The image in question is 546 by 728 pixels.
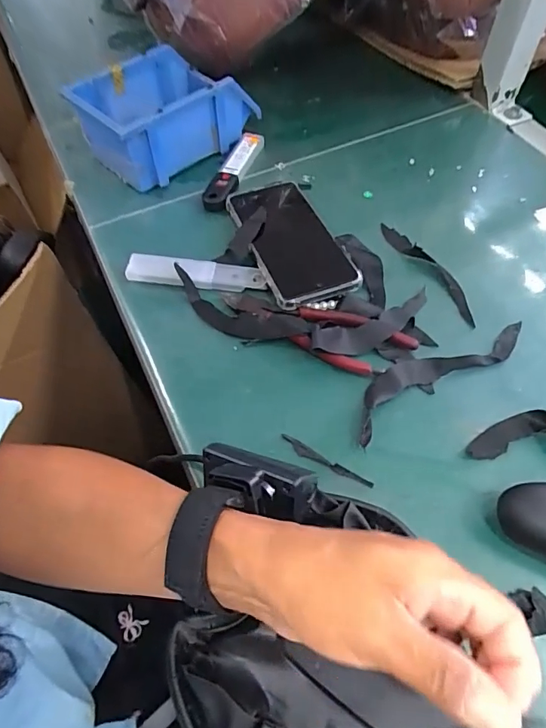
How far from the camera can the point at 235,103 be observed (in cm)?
51.6

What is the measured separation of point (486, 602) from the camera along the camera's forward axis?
0.632 ft

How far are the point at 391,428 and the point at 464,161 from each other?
1.166 ft

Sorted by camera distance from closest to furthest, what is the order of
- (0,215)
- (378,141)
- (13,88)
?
(378,141)
(0,215)
(13,88)

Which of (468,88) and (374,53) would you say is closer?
(468,88)

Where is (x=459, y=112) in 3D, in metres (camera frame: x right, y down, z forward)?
(0.233, -0.313, 0.580)

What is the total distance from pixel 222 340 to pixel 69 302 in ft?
0.945

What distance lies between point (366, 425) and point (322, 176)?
1.041 feet

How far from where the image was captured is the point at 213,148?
52.9cm

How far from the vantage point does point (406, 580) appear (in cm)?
19.4

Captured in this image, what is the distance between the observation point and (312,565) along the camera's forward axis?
0.200 meters

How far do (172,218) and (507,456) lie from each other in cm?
38.8

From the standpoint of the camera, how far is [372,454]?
0.345 meters

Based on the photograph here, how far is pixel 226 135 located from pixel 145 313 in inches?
9.99

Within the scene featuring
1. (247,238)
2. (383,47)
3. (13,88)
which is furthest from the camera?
(13,88)

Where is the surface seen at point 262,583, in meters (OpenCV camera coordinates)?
(-0.004, 0.097, 0.205)

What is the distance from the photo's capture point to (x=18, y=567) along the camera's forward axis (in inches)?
11.19

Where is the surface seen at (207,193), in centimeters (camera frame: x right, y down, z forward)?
(-6.8, -17.7, 48.4)

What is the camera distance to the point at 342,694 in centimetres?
24.1

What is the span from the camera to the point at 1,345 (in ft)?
1.653

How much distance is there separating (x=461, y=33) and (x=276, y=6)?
226 mm

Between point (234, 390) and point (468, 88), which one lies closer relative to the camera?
point (234, 390)

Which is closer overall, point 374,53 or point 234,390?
point 234,390
